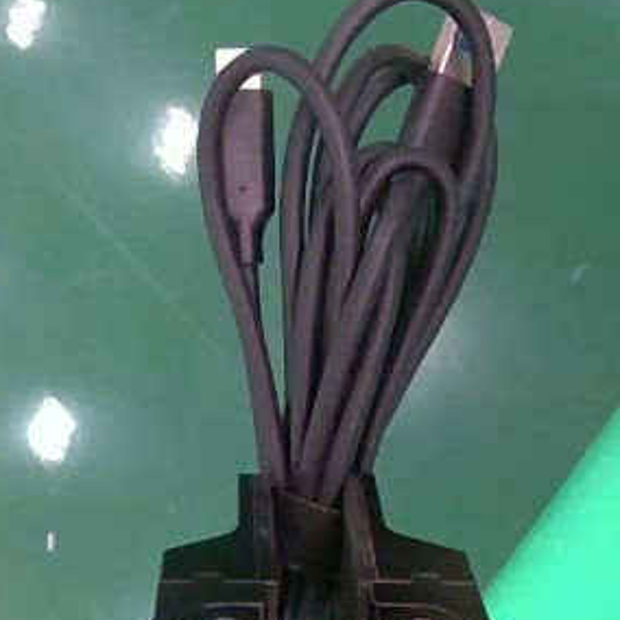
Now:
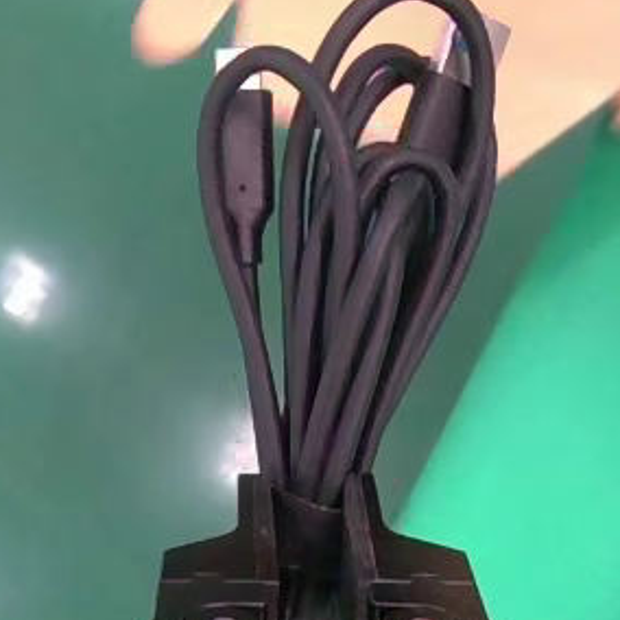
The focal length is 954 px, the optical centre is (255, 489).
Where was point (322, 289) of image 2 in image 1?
on the gripper
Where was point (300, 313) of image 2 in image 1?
on the gripper
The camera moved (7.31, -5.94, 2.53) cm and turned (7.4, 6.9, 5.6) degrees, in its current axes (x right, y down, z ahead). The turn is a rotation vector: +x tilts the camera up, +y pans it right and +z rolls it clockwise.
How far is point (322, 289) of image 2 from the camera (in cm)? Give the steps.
Match in image 1: it moves with the camera, so can't triangulate
Depth ≈ 15.4 cm
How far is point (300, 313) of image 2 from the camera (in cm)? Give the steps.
Match in image 1: it moves with the camera, so can't triangulate
Depth ≈ 15.5 cm
